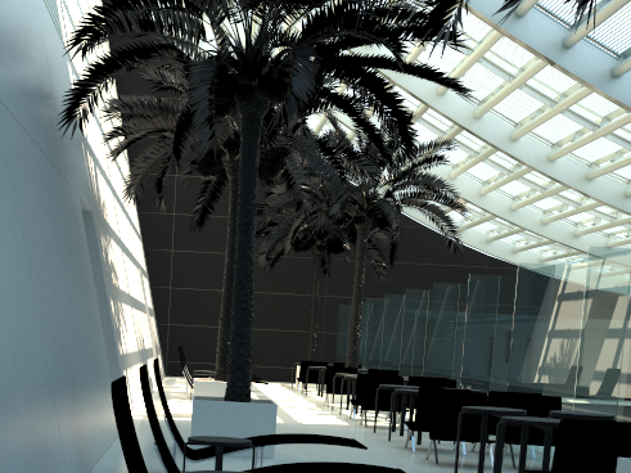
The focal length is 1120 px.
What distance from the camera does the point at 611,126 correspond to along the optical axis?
899 inches

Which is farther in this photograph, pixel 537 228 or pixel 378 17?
pixel 537 228

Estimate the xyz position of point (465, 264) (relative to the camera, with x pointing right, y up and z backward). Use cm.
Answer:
(501, -101, -3917)

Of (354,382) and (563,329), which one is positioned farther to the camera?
(354,382)

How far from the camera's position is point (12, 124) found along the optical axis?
32.3 feet

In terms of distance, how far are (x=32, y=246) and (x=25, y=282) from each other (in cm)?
93

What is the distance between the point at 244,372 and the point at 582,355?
3941 millimetres

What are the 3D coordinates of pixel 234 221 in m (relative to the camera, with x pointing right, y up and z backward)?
(-1.39, 0.24, -19.57)

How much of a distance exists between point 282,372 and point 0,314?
31153 mm

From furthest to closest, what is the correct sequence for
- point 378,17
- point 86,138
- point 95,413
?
point 86,138 → point 378,17 → point 95,413

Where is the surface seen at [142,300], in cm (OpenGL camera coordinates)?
(-456, -162, -2967)

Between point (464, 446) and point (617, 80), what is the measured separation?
8105 millimetres

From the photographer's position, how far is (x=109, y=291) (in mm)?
18134

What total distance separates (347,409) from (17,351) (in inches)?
661

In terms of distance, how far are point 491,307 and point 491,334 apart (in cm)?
44

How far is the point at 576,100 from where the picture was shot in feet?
73.6

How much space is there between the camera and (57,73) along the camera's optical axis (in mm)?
15518

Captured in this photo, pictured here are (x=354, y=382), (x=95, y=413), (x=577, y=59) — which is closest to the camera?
(x=95, y=413)

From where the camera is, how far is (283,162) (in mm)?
19394

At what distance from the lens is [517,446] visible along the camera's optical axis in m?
16.2

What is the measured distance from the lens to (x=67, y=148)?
14999mm

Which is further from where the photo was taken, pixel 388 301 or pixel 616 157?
pixel 388 301

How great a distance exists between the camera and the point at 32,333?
8640 millimetres
